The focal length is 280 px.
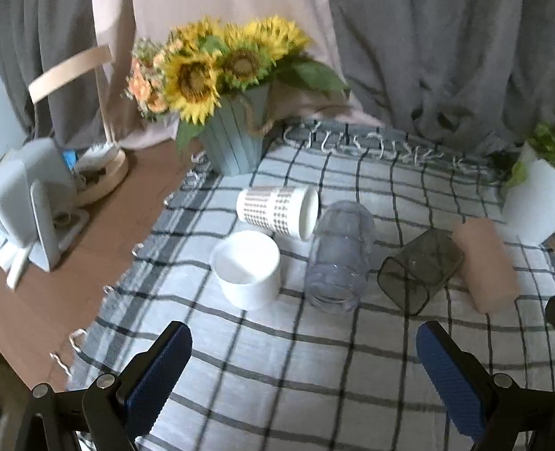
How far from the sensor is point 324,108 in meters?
0.514

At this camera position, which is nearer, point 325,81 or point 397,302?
point 397,302

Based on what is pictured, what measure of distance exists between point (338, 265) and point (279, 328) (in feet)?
0.303

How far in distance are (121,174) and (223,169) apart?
9.12 inches

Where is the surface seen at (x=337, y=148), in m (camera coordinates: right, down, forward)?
(0.115, -0.152, 0.517)

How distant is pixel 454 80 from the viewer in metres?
0.363

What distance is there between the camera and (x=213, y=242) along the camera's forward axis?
362 mm

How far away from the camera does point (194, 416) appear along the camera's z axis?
0.671 ft

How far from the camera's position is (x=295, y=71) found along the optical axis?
0.382m

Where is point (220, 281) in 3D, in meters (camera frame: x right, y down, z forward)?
(-0.055, 0.053, 0.254)

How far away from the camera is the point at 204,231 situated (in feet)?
1.236

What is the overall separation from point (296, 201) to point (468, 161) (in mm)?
395

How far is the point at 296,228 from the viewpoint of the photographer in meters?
0.318

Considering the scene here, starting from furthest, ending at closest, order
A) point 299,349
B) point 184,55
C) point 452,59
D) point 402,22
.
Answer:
point 452,59 > point 402,22 > point 184,55 > point 299,349

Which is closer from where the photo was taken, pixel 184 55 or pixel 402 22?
pixel 184 55

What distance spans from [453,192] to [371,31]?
32.0cm

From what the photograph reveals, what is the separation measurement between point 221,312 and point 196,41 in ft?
1.089

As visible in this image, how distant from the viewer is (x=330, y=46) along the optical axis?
44.0 centimetres

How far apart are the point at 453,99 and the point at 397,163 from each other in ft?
0.557

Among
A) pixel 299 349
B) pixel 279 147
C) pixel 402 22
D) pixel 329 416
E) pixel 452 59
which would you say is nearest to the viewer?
pixel 329 416

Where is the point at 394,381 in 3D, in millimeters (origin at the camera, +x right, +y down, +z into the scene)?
(111, 151, 217)

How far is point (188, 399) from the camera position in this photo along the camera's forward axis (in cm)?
21.7

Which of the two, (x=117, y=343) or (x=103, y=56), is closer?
(x=117, y=343)
